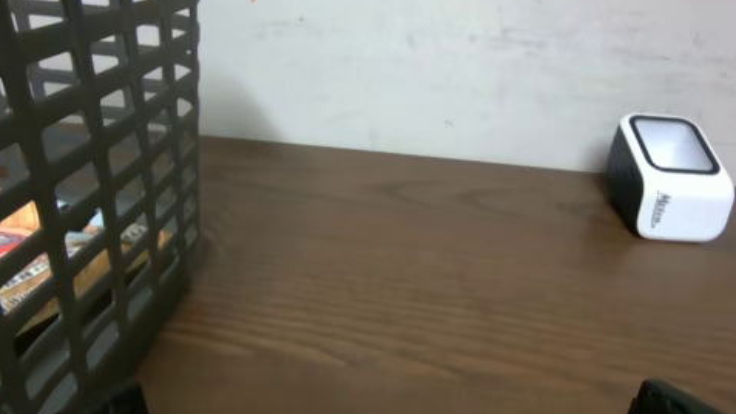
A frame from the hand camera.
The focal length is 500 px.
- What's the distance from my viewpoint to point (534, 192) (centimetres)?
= 54.4
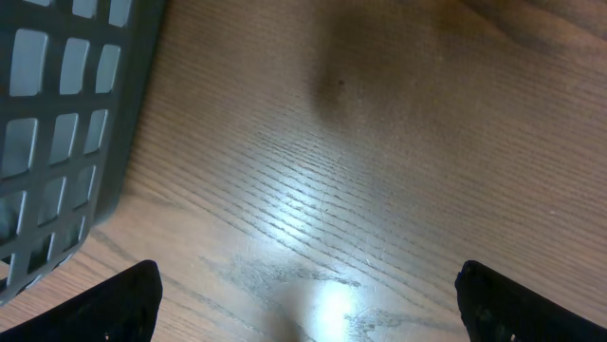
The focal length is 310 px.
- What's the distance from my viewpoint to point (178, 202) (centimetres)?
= 23.6
